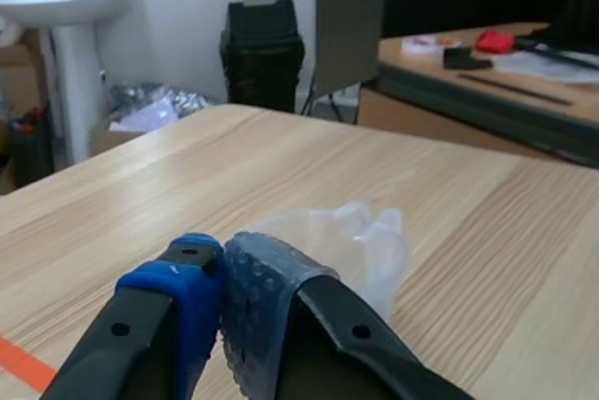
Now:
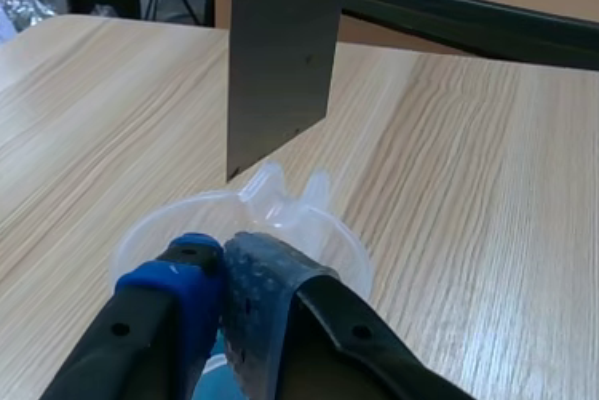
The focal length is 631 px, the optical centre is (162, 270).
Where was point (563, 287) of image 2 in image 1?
[591, 331]
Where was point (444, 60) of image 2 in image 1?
[543, 165]
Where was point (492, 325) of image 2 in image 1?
[523, 347]
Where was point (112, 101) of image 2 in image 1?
[255, 169]
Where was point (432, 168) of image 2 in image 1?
[505, 241]
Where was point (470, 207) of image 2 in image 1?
[530, 270]
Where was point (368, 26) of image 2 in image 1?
[483, 135]
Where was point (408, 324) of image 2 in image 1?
[454, 337]
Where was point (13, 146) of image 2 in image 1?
[176, 191]
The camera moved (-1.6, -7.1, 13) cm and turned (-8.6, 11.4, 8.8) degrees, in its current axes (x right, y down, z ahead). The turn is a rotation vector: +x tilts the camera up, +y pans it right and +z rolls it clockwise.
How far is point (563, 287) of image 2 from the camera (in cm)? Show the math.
In image 1: (591, 331)
Lens distortion: too large to triangulate
Depth ≈ 32.9 cm
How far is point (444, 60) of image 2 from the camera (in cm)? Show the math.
In image 1: (543, 165)
Lens distortion: small
With the camera's turn undone = (543, 165) rotated by (8.6, -11.4, -8.8) degrees = (374, 33)
Disparity in x = 374 - 444 = -70 px
Pixels from centre = 374 - 162 = 212 px
Depth = (focal length * move right - pixels from centre * move ahead) / disparity = (631 * (-1.6) - 212 * 13) / (-70) = (-1009.6 - 2756) / (-70) = -3765.6 / (-70) = 53.8 cm
